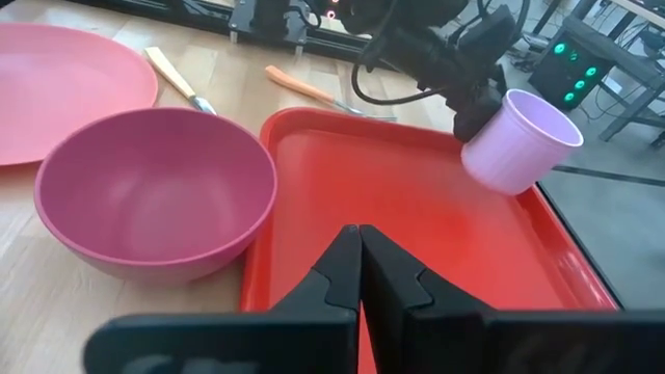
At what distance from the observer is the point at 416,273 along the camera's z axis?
71 mm

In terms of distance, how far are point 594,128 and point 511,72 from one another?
38.57 inches

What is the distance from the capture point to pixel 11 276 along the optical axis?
0.23 m

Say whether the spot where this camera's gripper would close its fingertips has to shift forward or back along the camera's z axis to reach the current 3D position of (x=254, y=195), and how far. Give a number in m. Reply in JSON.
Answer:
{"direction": "forward", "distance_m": 0.168}

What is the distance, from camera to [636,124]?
321.0 centimetres

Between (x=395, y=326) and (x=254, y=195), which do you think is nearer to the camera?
(x=395, y=326)

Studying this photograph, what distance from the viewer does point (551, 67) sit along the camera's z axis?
3284 mm

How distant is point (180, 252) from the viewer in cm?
26.5

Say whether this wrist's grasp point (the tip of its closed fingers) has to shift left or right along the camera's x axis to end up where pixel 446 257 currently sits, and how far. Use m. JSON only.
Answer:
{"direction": "right", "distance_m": 0.105}

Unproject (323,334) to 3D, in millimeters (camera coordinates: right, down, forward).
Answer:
(-1, 15, 34)

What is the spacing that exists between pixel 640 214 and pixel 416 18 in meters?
2.64

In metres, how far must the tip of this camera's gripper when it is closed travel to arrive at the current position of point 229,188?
0.21

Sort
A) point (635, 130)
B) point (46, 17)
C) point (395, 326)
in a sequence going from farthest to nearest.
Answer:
point (635, 130) → point (46, 17) → point (395, 326)

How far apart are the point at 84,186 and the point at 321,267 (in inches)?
9.66

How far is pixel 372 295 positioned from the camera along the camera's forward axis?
0.276 ft

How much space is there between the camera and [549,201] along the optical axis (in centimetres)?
43.0

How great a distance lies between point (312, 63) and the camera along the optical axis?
0.56 metres

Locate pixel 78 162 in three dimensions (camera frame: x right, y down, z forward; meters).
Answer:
(-0.182, -0.015, 0.237)

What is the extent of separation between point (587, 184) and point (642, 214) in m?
0.36

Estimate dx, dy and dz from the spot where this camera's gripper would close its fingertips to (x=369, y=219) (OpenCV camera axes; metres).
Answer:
(0.026, 0.020, 0.245)

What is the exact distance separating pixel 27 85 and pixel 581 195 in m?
2.63

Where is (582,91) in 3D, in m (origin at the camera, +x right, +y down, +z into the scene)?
(2.287, -0.841, 3.076)

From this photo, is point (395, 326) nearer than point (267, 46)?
Yes

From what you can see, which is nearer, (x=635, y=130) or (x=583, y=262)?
(x=583, y=262)

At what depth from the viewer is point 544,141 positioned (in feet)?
1.03

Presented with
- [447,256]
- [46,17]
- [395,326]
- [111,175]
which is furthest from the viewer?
[46,17]

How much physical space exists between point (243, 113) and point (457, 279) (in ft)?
1.03
